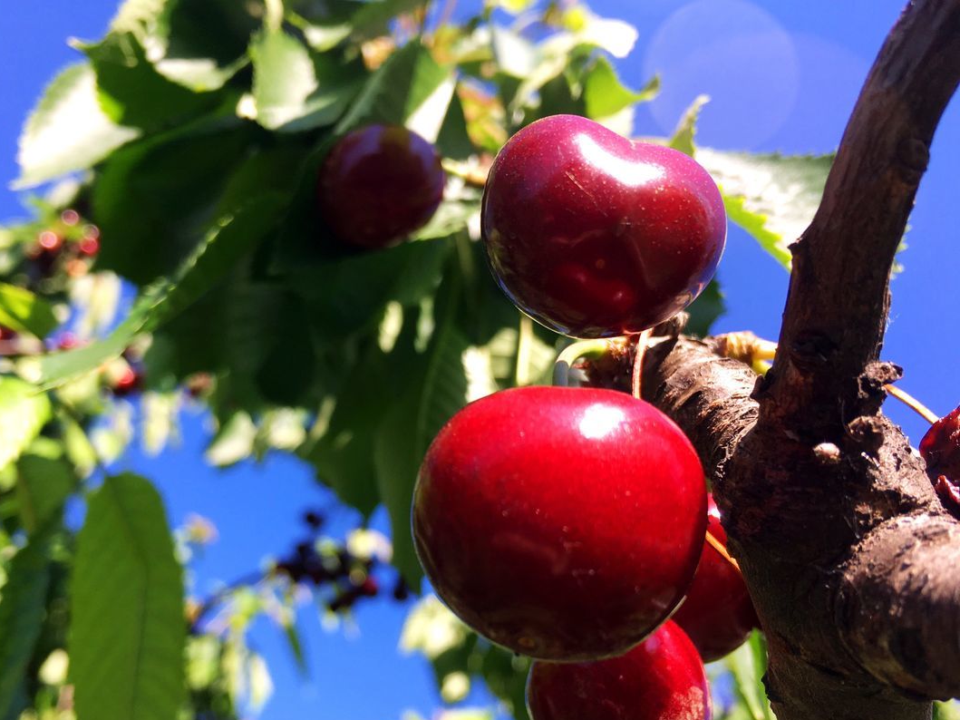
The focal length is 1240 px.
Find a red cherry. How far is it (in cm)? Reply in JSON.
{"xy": [561, 519], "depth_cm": 10.4}
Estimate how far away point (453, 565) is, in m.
0.107
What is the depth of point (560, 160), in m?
0.120
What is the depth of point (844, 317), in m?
0.095
